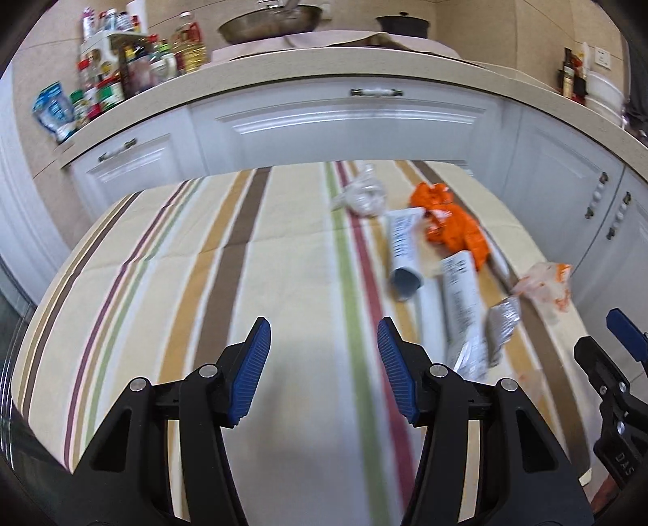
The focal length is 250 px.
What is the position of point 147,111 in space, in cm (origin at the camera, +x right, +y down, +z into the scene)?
(-36.4, -30.9, 34.4)

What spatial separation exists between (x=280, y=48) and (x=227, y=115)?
0.212 meters

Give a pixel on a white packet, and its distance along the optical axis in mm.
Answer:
[462, 300], 163 mm

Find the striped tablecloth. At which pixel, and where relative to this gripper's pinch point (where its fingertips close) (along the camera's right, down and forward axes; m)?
(203, 263), offset (-0.134, -0.032, 0.121)

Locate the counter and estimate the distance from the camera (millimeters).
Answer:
(324,61), 363 millimeters

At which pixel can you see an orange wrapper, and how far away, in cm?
(450, 227), 21.5 cm

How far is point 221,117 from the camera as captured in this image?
0.419m

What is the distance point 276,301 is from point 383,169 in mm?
295

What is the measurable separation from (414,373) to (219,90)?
0.523 m

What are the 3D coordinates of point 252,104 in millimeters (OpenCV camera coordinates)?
(-145, -316, 415)

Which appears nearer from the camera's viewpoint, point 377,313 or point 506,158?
point 377,313

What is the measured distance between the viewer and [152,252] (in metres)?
0.276

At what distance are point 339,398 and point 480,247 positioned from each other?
0.585 feet

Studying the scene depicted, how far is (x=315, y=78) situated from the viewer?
39.8 cm

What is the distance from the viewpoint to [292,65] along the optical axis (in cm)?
36.0

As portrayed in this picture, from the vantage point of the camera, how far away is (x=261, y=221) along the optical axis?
29.9cm

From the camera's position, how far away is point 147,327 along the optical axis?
0.192 meters

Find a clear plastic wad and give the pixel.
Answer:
(363,194)

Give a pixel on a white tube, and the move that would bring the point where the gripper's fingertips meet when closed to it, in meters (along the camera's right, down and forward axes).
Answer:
[403, 247], offset (0.065, -0.046, 0.068)

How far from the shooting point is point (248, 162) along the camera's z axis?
0.506 m

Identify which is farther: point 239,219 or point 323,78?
point 323,78

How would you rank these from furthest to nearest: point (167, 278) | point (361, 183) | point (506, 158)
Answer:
1. point (506, 158)
2. point (361, 183)
3. point (167, 278)

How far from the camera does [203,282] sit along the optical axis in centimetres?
23.2
